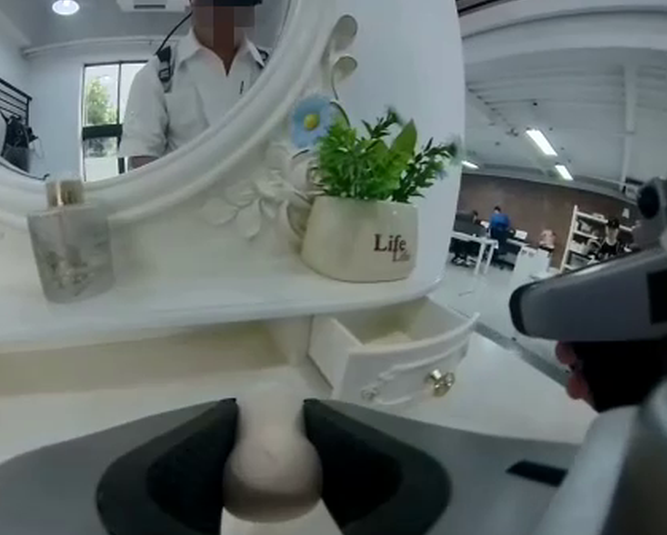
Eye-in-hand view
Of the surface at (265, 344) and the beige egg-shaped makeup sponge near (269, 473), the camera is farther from the surface at (265, 344).
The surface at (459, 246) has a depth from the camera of 535.2cm.
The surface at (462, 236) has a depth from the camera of 524.0cm.
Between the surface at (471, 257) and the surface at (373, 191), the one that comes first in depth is the surface at (373, 191).
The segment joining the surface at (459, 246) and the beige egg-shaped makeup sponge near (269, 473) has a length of 602.8cm.
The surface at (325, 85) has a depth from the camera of 26.3cm.
